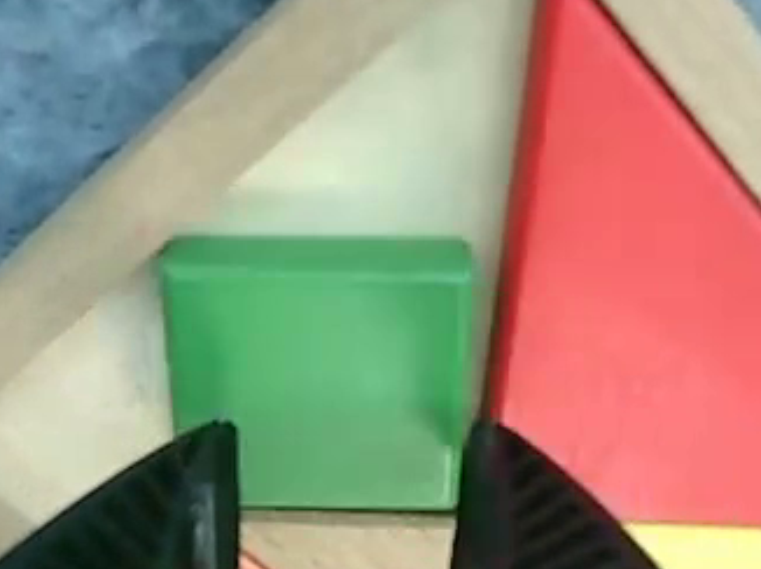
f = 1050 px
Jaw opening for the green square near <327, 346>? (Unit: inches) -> 1.4 inches
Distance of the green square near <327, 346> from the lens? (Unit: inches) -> 4.8 inches
